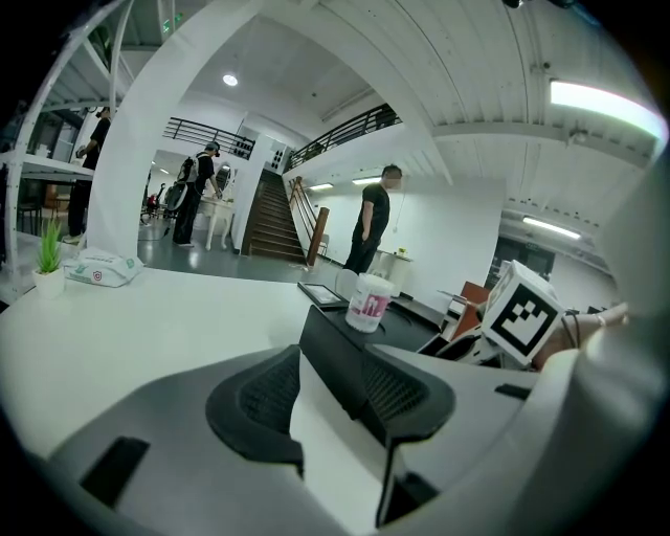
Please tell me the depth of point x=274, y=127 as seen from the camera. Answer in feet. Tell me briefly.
Approximately 14.6 feet.
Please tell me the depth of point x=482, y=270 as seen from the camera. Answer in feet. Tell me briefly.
Approximately 6.6 feet.
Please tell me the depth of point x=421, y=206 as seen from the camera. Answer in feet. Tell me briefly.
Approximately 9.4 feet.
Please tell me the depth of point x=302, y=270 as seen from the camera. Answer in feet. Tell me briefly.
Approximately 9.2 feet.
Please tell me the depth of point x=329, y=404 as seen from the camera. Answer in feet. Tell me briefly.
Approximately 0.5 feet.
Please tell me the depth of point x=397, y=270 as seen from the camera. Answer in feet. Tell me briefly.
Approximately 9.2 feet.
